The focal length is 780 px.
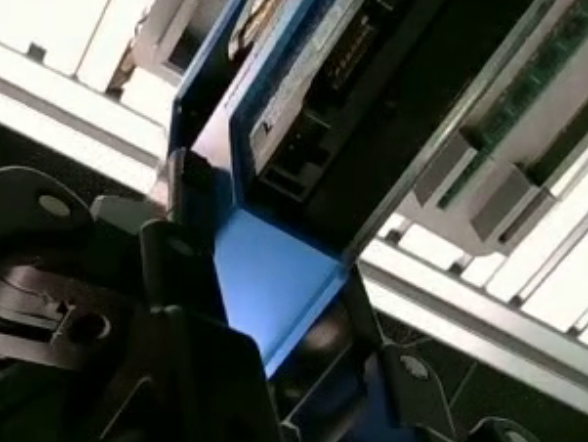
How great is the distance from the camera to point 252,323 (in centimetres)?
13.6

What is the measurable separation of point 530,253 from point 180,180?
12.06 inches

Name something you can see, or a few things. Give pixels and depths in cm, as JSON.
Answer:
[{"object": "disk", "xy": [336, 4], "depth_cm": 13.9}]

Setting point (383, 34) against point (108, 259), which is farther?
point (383, 34)

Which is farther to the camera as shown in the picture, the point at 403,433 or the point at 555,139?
the point at 555,139

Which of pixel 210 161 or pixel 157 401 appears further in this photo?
pixel 210 161

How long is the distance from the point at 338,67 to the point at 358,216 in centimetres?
2.5

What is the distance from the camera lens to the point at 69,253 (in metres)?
0.105

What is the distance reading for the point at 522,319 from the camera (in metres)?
0.434

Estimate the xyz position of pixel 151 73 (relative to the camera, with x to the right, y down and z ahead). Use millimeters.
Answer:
(-65, -67, 352)

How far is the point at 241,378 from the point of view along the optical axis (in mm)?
91

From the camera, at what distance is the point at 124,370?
0.317 feet

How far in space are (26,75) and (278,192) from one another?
257 mm

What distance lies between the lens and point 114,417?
0.307ft

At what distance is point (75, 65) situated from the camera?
1.160 ft

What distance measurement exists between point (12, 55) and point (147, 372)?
11.66 inches

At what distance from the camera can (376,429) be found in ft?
0.371

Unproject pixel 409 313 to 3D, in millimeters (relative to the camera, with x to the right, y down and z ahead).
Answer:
(61, 50, 426)
